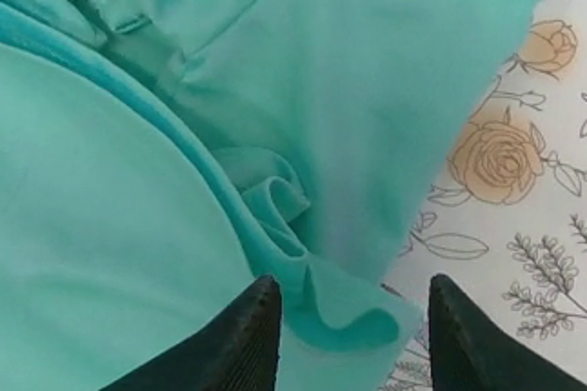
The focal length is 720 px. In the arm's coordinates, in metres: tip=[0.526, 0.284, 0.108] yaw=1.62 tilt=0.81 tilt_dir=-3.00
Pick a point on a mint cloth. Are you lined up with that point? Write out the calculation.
Mint cloth: at (146, 31)
Going straight down, the gripper lands at: (380, 241)
Error right in the picture ~ -0.074 m
Error up in the picture ~ 0.067 m
Picture right, in the arm's axes = (cos(yaw), sin(yaw)) = (cos(1.62), sin(1.62)) = (-0.049, 0.999)
Picture up, in the arm's axes = (-sin(yaw), cos(yaw)) = (-0.999, -0.049)
Move = error right * picture right + error up * picture up = -0.074 * (-0.049, 0.999) + 0.067 * (-0.999, -0.049) = (-0.063, -0.077) m
New position = tip + move = (0.526, 0.284) + (-0.063, -0.077) = (0.463, 0.207) m
Length of the move = sqrt((-0.063)**2 + (-0.077)**2) = 0.099 m
Lined up (within 0.02 m)? 0.099 >= 0.02, so no
